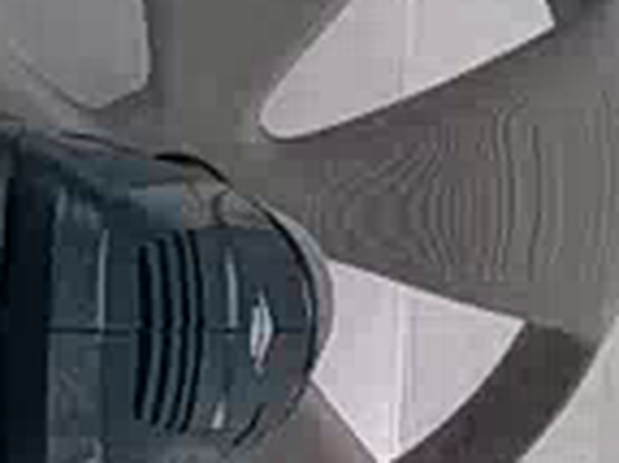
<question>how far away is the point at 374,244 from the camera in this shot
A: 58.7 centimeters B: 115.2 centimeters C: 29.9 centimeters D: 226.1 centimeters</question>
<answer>C</answer>
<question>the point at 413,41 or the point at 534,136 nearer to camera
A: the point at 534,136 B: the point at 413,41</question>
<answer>A</answer>
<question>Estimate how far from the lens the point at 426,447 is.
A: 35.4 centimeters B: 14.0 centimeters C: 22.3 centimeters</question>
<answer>A</answer>
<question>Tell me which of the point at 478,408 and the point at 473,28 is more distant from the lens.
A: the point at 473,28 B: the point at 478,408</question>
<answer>A</answer>
